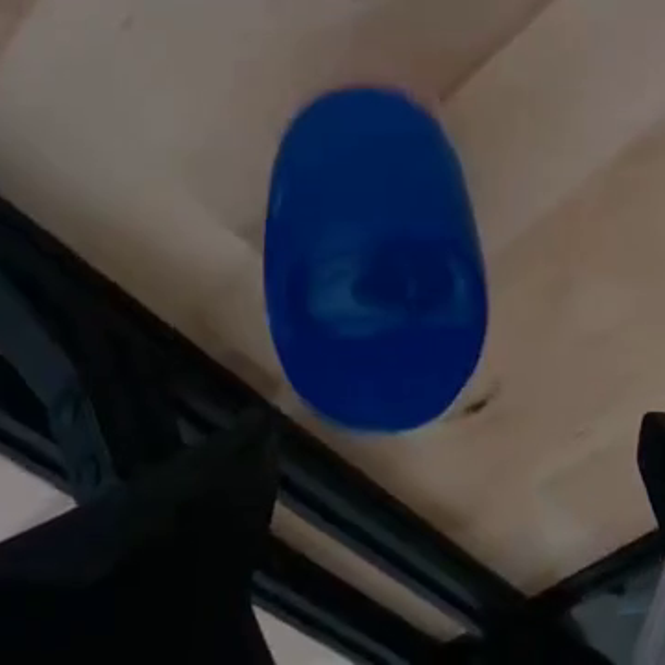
> Looking at the picture, what's the actual width of the blue bottle at x=375, y=265?
38 mm.
> how long the blue bottle at x=375, y=265 in real life
64 mm.
> I'd like the distance from the camera to the blue bottle at x=375, y=265.
98 mm.
